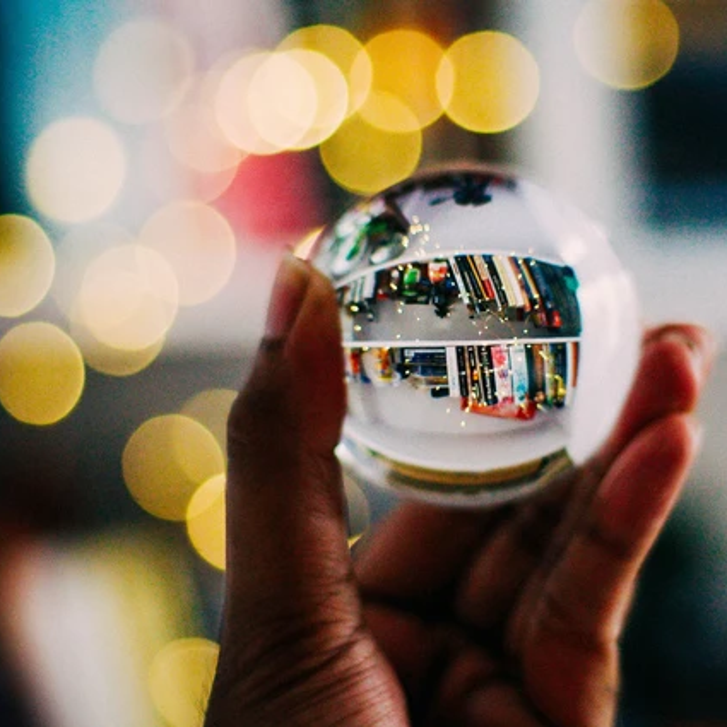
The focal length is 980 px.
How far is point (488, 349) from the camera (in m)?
0.170
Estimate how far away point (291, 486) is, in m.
0.175
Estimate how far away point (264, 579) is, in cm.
17.7
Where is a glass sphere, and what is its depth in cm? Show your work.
Location: (478, 336)
Endpoints: (454, 168), (498, 500)
Span in pixels = sqrt((498 - 454)^2 + (500 - 168)^2) = 335 px
Real span ≈ 6.0 cm
Distance = focal length * real span / span in pixels = 980 * 6.0 / 335 = 17.6 cm
